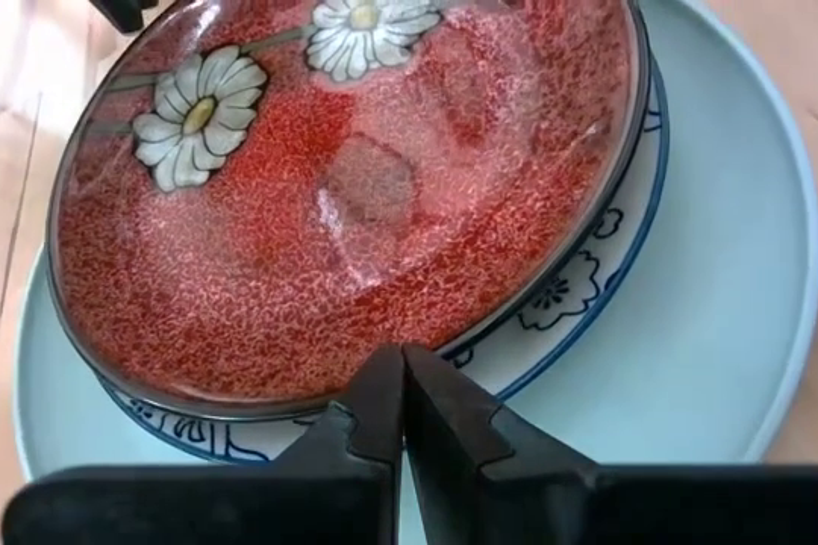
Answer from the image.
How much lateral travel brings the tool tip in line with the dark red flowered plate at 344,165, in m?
0.015 m to the left, roughly.

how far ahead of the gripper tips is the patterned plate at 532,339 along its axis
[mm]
Around 16 mm to go.

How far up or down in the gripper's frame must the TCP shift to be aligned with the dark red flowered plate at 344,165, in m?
Shift 0.034 m up.

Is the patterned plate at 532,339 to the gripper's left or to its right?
Going by the photo, right.

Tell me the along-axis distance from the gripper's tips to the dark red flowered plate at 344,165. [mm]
Something like 75 mm.

